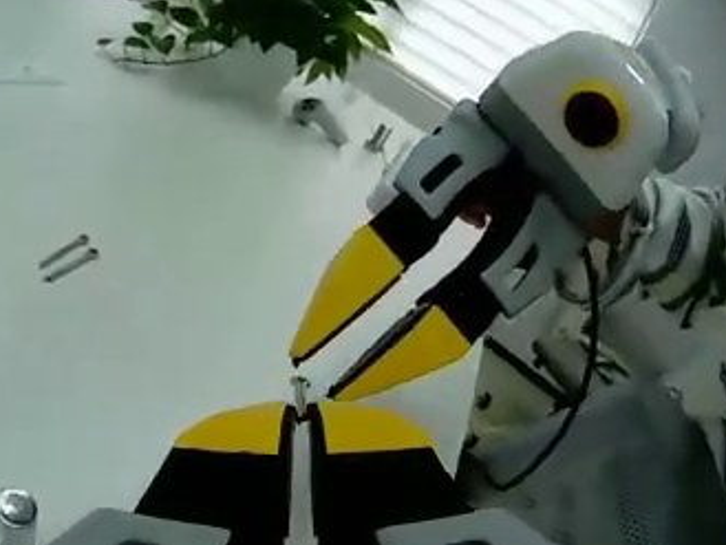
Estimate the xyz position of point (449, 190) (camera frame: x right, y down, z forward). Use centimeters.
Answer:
(3.4, -3.1, 17.7)

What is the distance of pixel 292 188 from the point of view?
23.09 inches

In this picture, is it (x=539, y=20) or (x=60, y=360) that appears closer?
(x=60, y=360)

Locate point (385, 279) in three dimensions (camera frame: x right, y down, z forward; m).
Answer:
(0.007, 0.002, 0.156)

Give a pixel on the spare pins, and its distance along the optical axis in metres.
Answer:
(71,257), 0.267 metres

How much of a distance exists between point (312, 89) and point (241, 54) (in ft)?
1.78

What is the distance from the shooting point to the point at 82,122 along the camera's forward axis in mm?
402

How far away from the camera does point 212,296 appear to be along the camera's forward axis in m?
0.33

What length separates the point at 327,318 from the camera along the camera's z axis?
0.15 metres

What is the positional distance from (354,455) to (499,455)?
0.935 feet

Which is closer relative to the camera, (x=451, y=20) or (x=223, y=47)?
(x=223, y=47)

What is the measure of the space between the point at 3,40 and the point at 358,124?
909 mm

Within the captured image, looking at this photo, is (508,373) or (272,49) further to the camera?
(508,373)

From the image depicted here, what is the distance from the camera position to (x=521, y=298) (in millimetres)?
174

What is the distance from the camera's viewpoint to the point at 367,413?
0.348 feet

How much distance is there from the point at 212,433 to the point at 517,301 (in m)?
0.12

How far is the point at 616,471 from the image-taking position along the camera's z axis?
0.26m

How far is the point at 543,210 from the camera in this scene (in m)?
0.19

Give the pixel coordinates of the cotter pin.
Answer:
(299,393)
